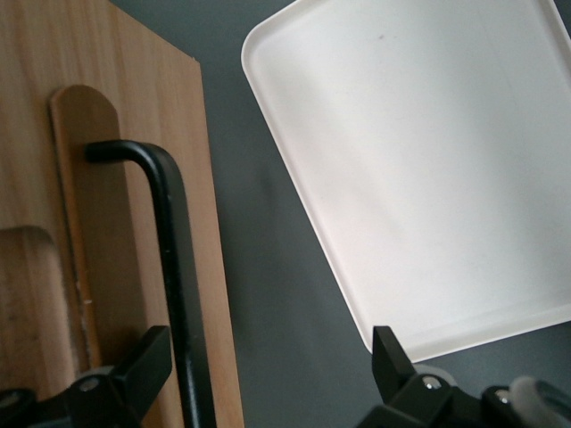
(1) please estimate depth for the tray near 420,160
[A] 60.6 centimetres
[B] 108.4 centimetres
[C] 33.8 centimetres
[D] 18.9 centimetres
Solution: C
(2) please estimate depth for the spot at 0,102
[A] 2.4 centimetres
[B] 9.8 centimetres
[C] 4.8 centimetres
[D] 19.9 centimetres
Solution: B
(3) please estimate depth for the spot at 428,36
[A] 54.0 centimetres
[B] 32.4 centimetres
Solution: B
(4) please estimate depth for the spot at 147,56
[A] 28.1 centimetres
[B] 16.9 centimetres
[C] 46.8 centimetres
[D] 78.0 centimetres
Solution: B
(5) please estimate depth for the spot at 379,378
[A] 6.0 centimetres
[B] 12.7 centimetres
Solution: B
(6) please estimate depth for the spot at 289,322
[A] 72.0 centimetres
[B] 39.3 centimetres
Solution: B
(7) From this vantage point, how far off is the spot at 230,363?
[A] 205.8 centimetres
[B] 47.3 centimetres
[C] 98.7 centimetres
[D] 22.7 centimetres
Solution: D
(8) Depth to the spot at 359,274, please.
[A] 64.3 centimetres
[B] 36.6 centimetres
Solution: B
